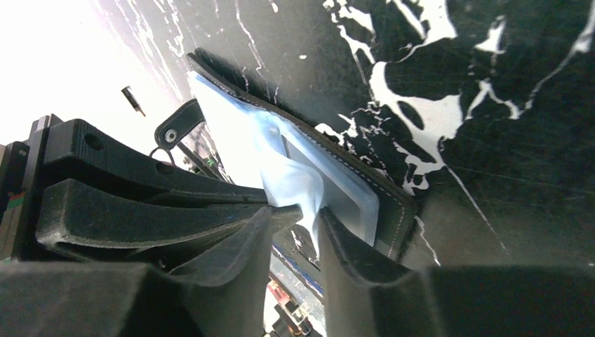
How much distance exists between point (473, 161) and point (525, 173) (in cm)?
1.2

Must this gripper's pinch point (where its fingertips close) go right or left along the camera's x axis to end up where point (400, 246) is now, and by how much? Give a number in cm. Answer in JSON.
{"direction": "right", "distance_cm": 5.3}

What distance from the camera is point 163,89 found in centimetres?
32.8

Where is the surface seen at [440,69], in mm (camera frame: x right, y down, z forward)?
(32, -23, 68)

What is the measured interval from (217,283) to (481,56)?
0.07m

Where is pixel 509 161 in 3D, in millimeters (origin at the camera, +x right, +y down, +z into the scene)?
(49, -2, 70)

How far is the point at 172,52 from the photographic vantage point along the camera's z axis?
216 millimetres

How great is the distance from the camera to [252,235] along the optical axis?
0.331 feet

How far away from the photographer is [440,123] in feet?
0.26

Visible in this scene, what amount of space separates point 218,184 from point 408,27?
11.9 cm

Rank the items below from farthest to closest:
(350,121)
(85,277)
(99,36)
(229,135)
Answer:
(99,36) → (229,135) → (350,121) → (85,277)

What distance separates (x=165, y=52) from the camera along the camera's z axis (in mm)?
230

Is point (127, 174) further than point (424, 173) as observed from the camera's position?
Yes

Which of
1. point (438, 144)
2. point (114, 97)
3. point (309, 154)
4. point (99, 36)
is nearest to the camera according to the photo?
point (438, 144)

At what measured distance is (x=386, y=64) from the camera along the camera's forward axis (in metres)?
0.08

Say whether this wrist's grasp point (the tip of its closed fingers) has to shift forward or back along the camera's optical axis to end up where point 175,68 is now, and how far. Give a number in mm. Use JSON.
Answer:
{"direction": "forward", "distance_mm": 87}

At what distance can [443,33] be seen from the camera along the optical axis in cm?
6.3

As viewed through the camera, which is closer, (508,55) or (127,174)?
(508,55)

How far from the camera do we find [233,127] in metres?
0.17

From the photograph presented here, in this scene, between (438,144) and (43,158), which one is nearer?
(438,144)

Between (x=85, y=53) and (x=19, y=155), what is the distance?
55.6 cm

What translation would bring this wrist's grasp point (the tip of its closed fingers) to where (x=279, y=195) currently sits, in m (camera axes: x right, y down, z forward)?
(-0.002, -0.005, 0.011)

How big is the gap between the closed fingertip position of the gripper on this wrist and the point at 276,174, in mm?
17

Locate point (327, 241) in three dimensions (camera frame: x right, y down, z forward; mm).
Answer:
(10, 24, 102)

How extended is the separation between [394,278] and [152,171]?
0.12 metres

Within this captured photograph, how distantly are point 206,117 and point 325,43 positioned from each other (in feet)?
0.45

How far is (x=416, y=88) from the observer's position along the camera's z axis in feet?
0.25
